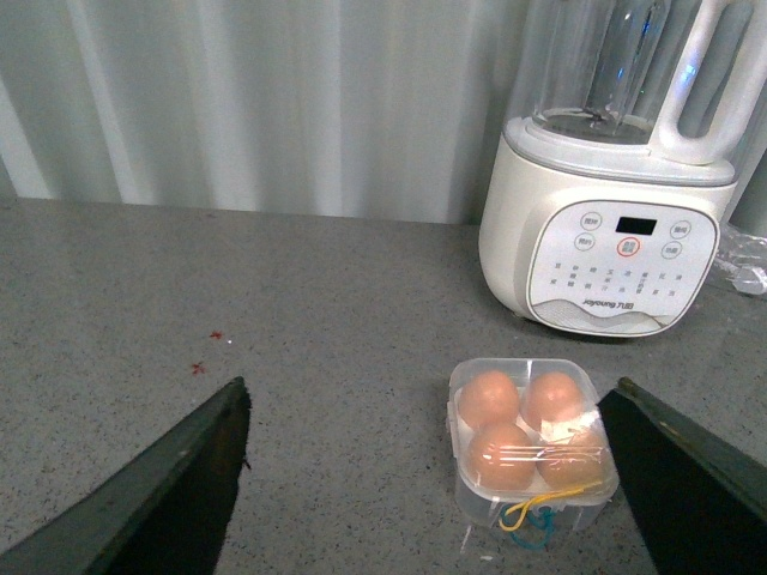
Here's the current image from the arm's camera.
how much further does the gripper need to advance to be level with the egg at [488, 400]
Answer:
6.6 in.
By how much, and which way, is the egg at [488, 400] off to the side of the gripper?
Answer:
2.5 in to the right.
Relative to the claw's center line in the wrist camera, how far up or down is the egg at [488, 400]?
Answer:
6.1 in down.
